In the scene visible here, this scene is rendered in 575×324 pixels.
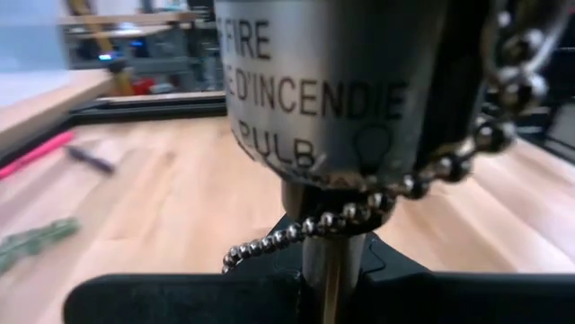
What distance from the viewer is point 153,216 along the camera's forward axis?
270mm

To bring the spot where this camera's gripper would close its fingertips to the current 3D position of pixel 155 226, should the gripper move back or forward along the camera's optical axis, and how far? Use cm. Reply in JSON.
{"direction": "forward", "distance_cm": 14.8}

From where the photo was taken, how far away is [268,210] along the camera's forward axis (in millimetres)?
272

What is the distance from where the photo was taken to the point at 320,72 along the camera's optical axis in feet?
0.142

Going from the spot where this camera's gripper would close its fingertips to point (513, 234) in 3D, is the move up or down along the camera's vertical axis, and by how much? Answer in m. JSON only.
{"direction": "down", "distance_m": 0.039}

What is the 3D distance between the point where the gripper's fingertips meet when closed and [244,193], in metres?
0.196

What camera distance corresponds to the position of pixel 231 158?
1.178ft

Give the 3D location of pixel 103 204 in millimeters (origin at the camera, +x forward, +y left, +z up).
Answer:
(286, 185, -41)

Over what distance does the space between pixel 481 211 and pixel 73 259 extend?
348mm

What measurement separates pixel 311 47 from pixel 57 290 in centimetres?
25.5

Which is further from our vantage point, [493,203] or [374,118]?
[493,203]

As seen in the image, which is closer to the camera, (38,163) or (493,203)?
(493,203)

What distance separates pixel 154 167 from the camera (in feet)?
1.129

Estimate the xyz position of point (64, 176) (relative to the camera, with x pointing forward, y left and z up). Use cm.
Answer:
(33.3, 26.1, -1.6)

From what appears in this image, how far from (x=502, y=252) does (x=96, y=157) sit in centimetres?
44.6

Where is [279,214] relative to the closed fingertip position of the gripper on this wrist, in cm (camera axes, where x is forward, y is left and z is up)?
(15.7, 1.9, -2.8)

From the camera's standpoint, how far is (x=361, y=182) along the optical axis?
49 mm

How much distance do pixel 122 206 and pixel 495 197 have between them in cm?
36.4

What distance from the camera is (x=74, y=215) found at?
0.273 m

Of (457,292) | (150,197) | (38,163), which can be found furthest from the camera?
(38,163)

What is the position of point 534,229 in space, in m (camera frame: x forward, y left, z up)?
(0.241, -0.205, -0.055)

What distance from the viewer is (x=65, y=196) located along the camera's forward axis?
0.299m

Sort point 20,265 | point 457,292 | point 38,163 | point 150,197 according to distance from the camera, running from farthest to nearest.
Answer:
point 38,163
point 150,197
point 20,265
point 457,292

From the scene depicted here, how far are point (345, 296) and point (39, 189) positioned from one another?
1.244 feet

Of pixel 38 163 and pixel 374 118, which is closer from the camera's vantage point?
pixel 374 118

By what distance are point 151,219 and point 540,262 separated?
0.318 meters

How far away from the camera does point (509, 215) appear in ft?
0.841
